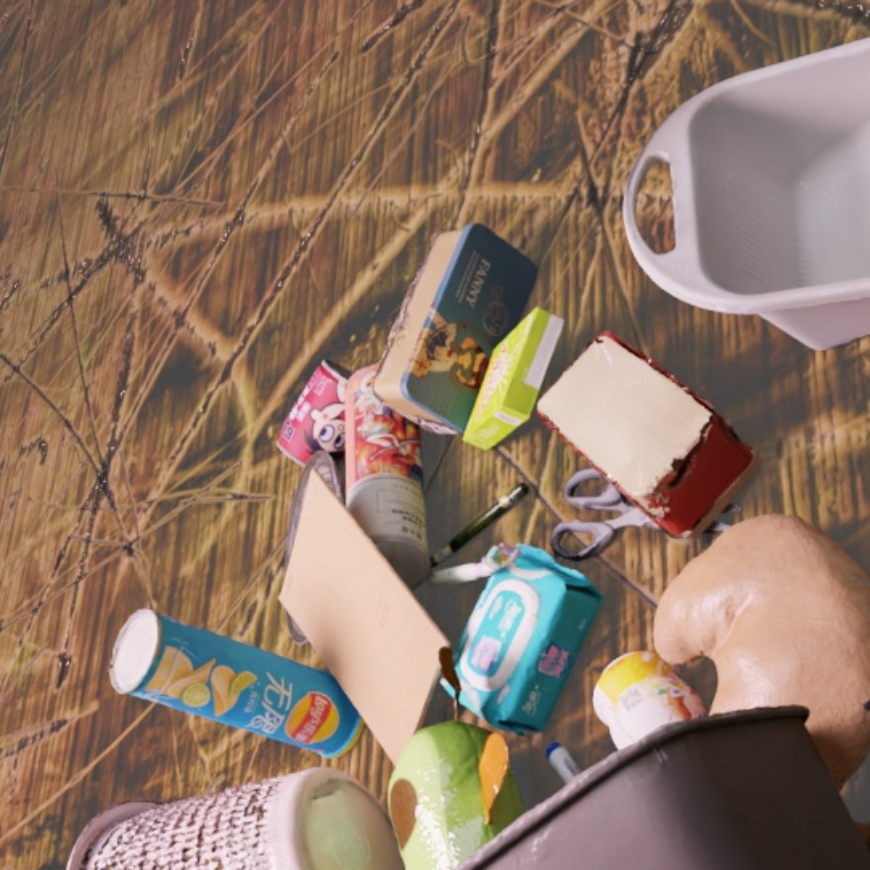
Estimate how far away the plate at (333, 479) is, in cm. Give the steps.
Endpoints: (338, 452), (293, 641)
Actual size ~ 17.7 cm
Size in pixels = sqrt((338 - 293)**2 + (641 - 452)**2) = 194 px
Focal length ~ 1480 px
Distance from the camera = focal length * actual size / size in pixels = 1480 * 17.7 / 194 = 135.0 cm
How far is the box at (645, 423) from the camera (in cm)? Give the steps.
Endpoints: (572, 363), (727, 506)
Actual size ~ 15.1 cm
Size in pixels = sqrt((727 - 572)**2 + (506 - 363)**2) = 211 px
Distance from the camera = focal length * actual size / size in pixels = 1480 * 15.1 / 211 = 105.9 cm
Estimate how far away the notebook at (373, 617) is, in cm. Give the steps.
Endpoints: (312, 476), (397, 758)
Actual size ~ 23.9 cm
Size in pixels = sqrt((397 - 312)**2 + (758 - 476)**2) = 295 px
Distance from the camera = focal length * actual size / size in pixels = 1480 * 23.9 / 295 = 119.9 cm
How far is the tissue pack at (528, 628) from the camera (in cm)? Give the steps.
Endpoints: (554, 557), (480, 720)
Actual size ~ 13.3 cm
Size in pixels = sqrt((554 - 480)**2 + (720 - 557)**2) = 179 px
Distance from the camera = focal length * actual size / size in pixels = 1480 * 13.3 / 179 = 110.0 cm
